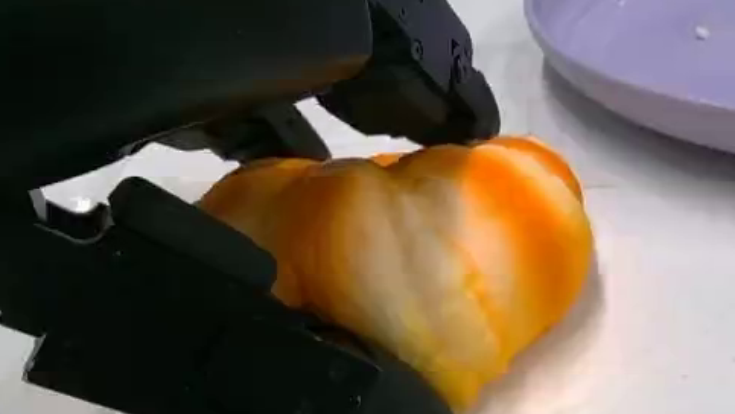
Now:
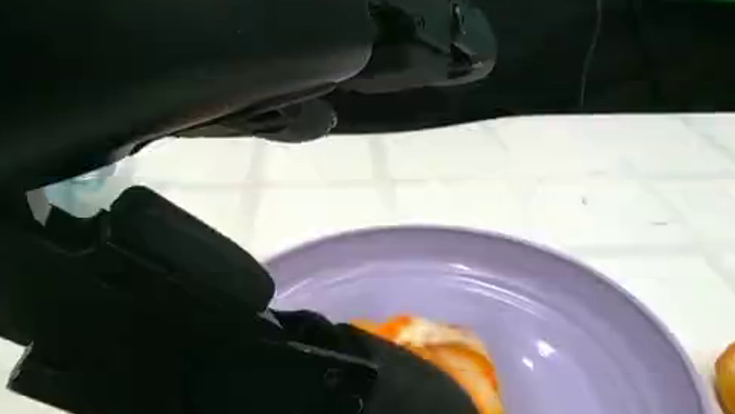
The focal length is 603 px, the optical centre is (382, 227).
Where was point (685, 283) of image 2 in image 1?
out of view
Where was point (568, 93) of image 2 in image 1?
out of view
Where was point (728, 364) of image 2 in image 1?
out of view
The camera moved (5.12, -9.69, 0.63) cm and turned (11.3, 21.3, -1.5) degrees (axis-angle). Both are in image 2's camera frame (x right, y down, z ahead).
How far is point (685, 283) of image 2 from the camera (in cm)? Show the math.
Same point in image 1: out of view, so can't triangulate
Estimated depth ≈ 31.7 cm
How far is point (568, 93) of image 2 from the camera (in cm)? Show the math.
Same point in image 1: out of view, so can't triangulate
Estimated depth ≈ 77.6 cm
